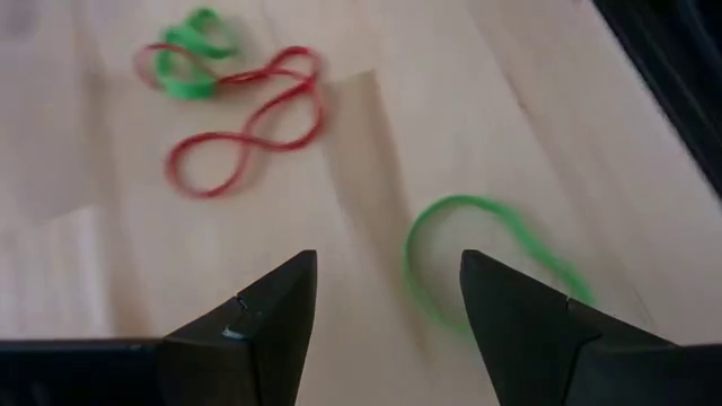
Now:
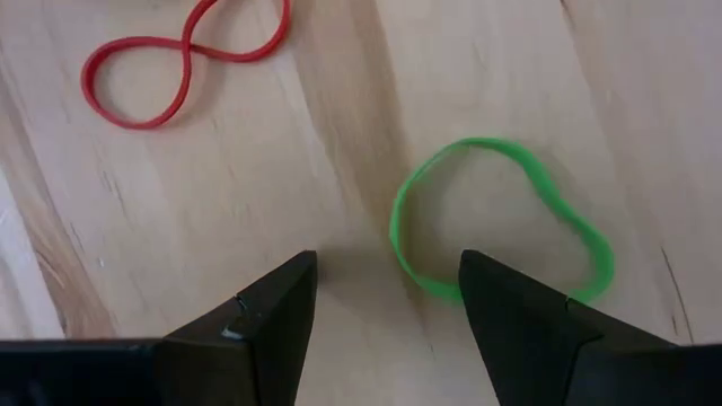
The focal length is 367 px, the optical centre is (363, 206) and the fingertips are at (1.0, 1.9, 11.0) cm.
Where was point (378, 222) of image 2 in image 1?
[384, 265]
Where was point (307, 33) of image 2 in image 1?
[334, 129]
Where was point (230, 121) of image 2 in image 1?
[272, 192]
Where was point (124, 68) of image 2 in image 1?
[199, 153]
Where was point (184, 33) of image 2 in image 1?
[245, 130]
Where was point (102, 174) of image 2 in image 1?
[170, 230]
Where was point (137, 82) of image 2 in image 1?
[206, 164]
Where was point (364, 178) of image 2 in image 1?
[374, 230]
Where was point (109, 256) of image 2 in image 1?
[164, 292]
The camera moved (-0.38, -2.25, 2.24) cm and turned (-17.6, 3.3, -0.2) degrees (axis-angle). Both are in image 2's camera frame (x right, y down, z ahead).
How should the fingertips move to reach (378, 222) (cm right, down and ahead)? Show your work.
Same point in image 1: (384, 265)
Lens distortion: small
With the camera's turn undone = (384, 265) rotated by (17.6, -3.3, 0.2) degrees = (363, 151)
Shift in y = 151 - 222 = -71 px
Pixels from centre = 151 - 206 = -55 px
Depth = (focal length * move down - pixels from centre * move ahead) / shift = (367 * (-2.25) - (-55) * 2.24) / (-71) = (-825.75 - (-123.2)) / (-71) = -702.55 / (-71) = 9.9 cm
Right of the camera = (x - centre x) * depth / focal length = (378 - 363) * 9.9 / 367 = 0.4 cm
Down from the camera = (y - centre y) * depth / focal length = (222 - 206) * 9.9 / 367 = 0.4 cm
From the fingertips = (right, down, depth) - fingertips = (0.4, 0.4, 9.9) - (1.0, 1.9, 11.0) = (-0.6, -1.5, -1.1) cm
If I closed now, would that point be between the fingertips? maybe
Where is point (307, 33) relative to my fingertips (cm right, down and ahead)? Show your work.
Same point in image 1: (334, 129)
Lens distortion: small
With the camera's turn undone = (334, 129) rotated by (17.6, -3.3, 0.2) degrees = (308, -2)
Shift in y = -2 - 33 = -35 px
Pixels from centre = -2 - 206 = -208 px
Depth = (focal length * move down - pixels from centre * move ahead) / shift = (367 * (-2.25) - (-208) * 2.24) / (-35) = (-825.75 - (-465.92)) / (-35) = -359.83 / (-35) = 10.3 cm
Right of the camera = (x - centre x) * depth / focal length = (307 - 363) * 10.3 / 367 = -1.6 cm
Down from the camera = (y - centre y) * depth / focal length = (33 - 206) * 10.3 / 367 = -4.9 cm
From the fingertips = (right, down, depth) - fingertips = (-1.6, -4.9, 10.3) - (1.0, 1.9, 11.0) = (-2.6, -6.8, -0.7) cm
If I closed now, would that point be between the fingertips? no
